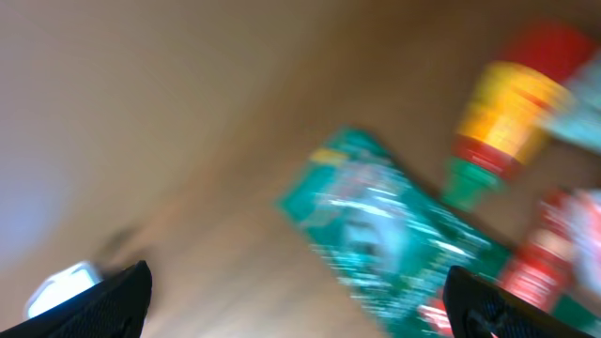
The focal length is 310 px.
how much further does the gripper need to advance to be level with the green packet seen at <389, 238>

7.1 inches.

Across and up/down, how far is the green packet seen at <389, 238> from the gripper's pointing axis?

Right by 3.6 inches, down by 4.9 inches.

